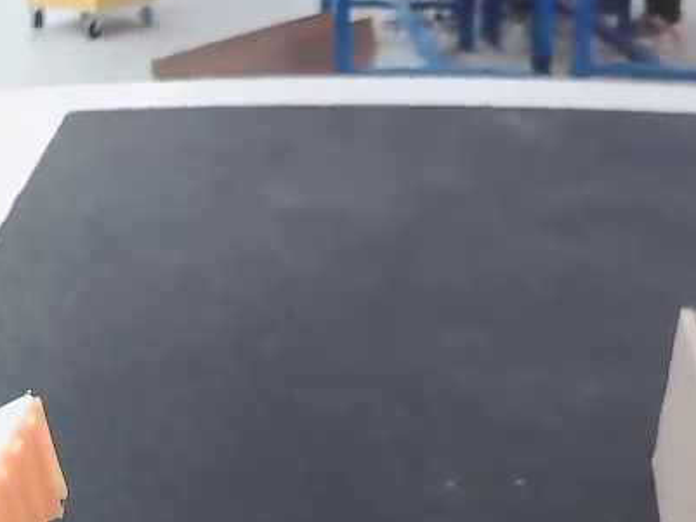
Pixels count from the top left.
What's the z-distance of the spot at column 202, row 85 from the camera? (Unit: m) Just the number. 1.018
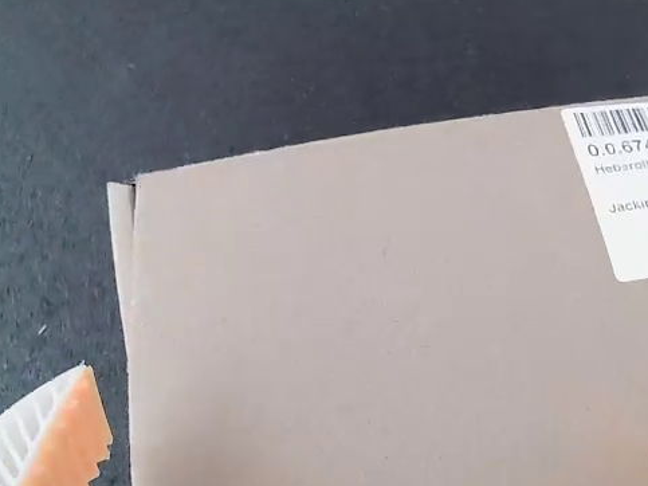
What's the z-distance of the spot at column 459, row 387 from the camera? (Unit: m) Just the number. 0.141
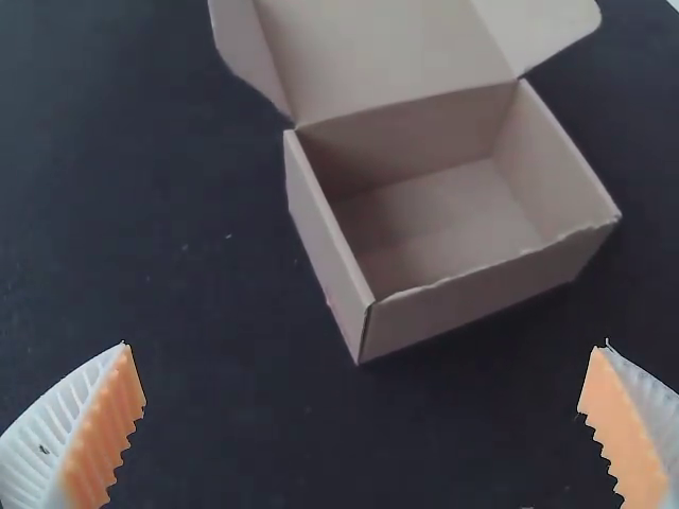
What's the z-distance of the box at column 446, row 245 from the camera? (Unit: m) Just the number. 0.415
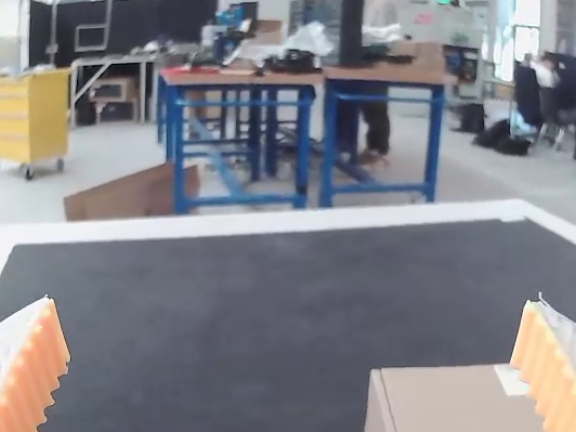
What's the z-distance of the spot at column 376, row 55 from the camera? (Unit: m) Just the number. 3.226
